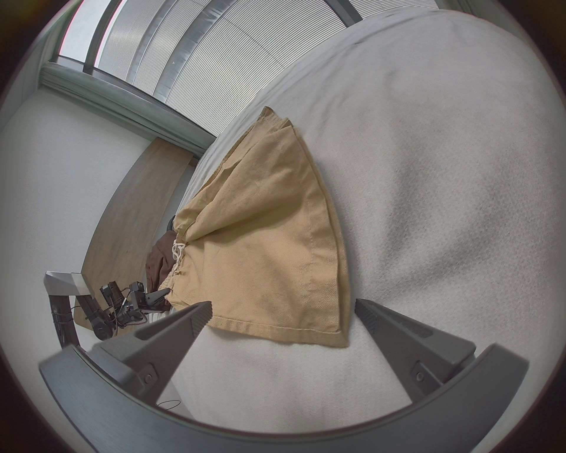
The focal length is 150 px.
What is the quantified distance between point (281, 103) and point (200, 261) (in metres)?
0.401

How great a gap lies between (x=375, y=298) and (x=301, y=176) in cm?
10.6

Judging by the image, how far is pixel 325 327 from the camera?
0.082m

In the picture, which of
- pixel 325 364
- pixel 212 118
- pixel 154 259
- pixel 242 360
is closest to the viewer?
pixel 325 364

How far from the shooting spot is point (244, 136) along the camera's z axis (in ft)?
1.193

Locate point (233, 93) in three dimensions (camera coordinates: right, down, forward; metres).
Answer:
(-0.360, -0.994, 0.872)

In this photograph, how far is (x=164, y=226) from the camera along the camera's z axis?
0.885 meters

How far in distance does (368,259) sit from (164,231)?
3.819ft

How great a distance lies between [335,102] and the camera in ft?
0.517

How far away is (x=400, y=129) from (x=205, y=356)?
33.5 centimetres

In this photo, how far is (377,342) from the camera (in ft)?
0.197

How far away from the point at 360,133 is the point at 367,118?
0.069ft

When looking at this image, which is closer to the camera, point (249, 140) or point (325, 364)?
point (325, 364)

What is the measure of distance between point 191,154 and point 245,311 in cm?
152.6

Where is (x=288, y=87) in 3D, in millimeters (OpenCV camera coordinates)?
(20, -401, 342)

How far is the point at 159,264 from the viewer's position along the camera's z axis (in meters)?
0.440

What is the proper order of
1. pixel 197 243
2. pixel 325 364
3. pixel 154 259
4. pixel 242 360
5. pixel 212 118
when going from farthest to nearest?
1. pixel 212 118
2. pixel 154 259
3. pixel 197 243
4. pixel 242 360
5. pixel 325 364

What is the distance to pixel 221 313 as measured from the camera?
15.3 centimetres

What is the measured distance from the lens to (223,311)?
0.153 meters

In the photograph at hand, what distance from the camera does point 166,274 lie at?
16.56 inches

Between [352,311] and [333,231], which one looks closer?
[352,311]

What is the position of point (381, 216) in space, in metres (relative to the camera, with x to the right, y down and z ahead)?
(0.063, -0.007, 0.086)

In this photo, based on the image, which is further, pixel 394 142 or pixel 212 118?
pixel 212 118
